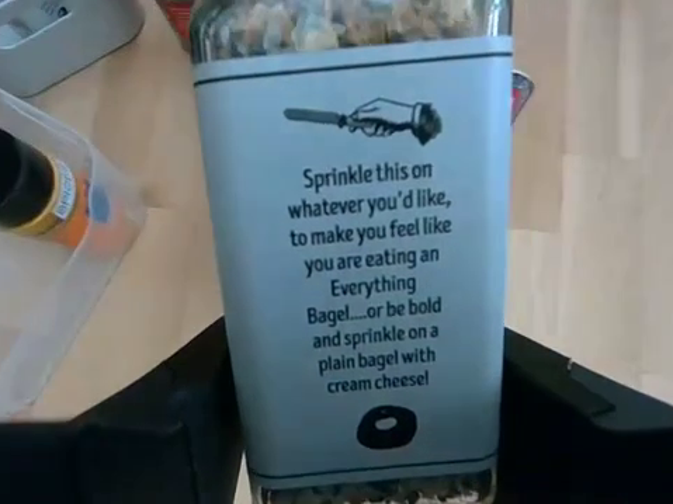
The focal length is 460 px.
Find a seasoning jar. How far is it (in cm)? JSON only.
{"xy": [356, 101], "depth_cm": 5.8}
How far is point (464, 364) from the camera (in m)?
0.068
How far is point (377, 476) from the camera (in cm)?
7.3
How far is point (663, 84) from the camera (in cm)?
29.7
